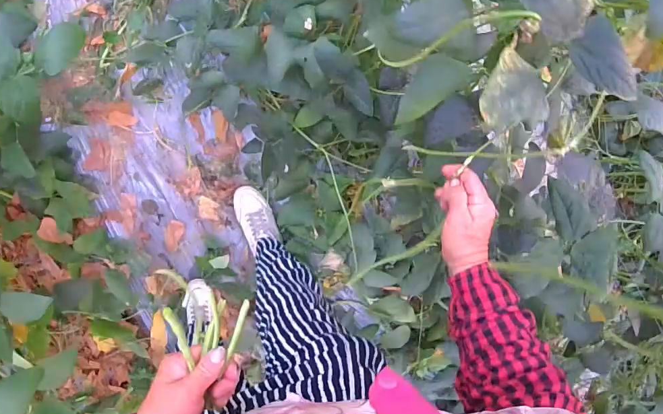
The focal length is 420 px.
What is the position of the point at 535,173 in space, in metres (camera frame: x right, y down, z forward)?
(0.340, -0.043, 0.633)

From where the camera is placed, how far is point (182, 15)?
93.0 centimetres

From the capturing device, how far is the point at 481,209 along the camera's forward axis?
443mm

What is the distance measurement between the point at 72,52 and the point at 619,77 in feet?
2.390

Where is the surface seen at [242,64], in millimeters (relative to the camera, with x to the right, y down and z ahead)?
(-179, -283, 781)

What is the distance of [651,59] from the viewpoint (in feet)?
0.989

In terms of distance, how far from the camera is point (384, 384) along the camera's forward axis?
0.781ft

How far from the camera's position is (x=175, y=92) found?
3.154 ft

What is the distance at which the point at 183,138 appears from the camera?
1.016 m

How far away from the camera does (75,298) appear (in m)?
0.844

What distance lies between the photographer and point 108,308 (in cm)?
86.3

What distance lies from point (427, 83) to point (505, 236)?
289mm

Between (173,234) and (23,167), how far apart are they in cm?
46.8

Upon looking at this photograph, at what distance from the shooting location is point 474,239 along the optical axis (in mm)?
445

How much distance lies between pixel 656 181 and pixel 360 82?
1.647ft

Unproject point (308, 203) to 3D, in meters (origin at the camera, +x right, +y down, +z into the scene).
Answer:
(-0.059, -0.010, 1.076)
